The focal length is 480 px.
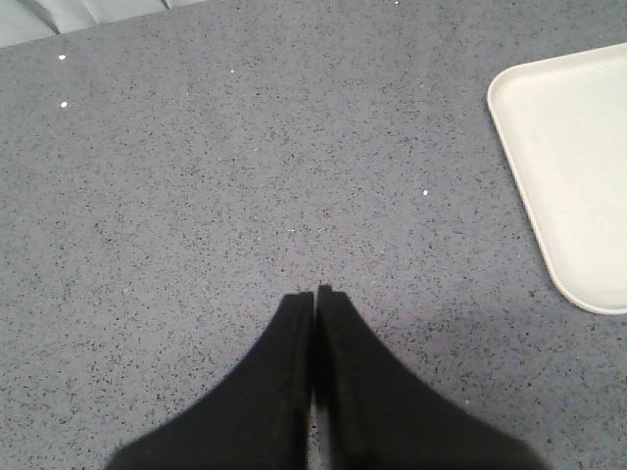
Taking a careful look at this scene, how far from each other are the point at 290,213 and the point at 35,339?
231mm

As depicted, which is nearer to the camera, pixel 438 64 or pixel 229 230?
pixel 229 230

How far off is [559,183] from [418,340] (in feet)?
0.535

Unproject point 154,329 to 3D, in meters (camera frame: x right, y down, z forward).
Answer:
(-0.126, 0.091, 0.379)

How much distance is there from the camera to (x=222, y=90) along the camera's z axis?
1.609 ft

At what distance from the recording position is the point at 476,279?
13.78 inches

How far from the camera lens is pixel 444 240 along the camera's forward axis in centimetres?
36.9

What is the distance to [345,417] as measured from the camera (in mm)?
68

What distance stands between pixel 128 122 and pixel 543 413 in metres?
0.440

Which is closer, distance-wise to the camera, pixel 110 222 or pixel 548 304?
pixel 548 304

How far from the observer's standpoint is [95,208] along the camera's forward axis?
448mm

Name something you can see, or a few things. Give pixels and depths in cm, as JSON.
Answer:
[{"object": "plate", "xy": [579, 167], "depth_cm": 37.3}]

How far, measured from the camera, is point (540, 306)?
333 mm

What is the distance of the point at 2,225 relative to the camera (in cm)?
46.0

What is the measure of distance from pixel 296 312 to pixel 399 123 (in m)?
0.349

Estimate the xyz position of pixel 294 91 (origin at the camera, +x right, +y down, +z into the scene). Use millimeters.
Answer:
(-20, -119, 471)

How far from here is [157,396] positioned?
13.95 inches

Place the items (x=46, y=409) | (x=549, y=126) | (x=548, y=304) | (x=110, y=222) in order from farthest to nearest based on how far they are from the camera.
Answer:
(x=110, y=222), (x=549, y=126), (x=46, y=409), (x=548, y=304)
